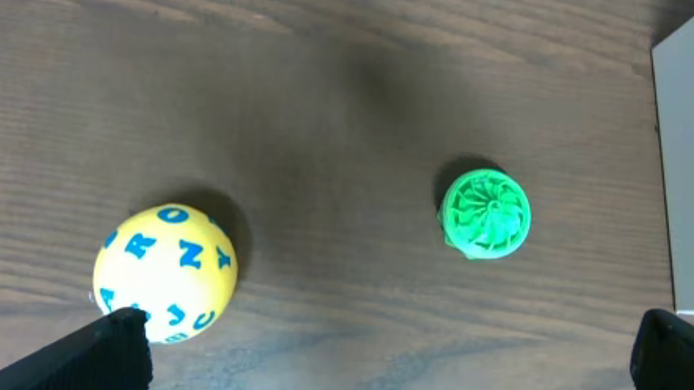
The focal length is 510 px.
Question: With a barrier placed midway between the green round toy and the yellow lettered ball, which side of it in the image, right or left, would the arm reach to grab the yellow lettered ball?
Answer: Left.

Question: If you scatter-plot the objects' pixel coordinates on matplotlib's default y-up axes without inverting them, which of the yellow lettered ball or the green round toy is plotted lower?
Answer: The green round toy.

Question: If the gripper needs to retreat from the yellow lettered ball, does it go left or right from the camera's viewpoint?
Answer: Right.

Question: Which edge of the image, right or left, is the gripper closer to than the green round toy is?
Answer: Left.

